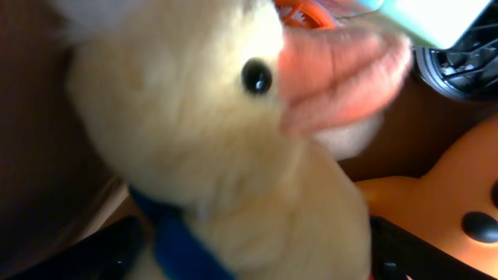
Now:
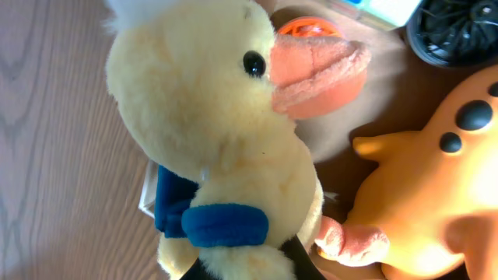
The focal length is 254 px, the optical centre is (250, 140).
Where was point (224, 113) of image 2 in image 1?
moved
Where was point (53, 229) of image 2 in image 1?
out of view
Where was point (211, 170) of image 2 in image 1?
moved
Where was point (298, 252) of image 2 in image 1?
on the gripper
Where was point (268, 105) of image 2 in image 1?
moved
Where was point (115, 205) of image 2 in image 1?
out of view
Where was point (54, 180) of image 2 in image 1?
out of view
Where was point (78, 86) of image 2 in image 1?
out of view
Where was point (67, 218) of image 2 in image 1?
out of view
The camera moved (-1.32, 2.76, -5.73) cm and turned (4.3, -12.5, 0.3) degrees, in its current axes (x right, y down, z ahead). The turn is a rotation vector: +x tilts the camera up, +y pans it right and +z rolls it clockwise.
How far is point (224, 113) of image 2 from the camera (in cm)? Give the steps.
Same point in image 1: it moved, so can't triangulate
Estimated depth ~ 7.6 cm
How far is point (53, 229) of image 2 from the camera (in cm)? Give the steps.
Same point in image 1: out of view, so can't triangulate
Estimated depth ~ 36.3 cm
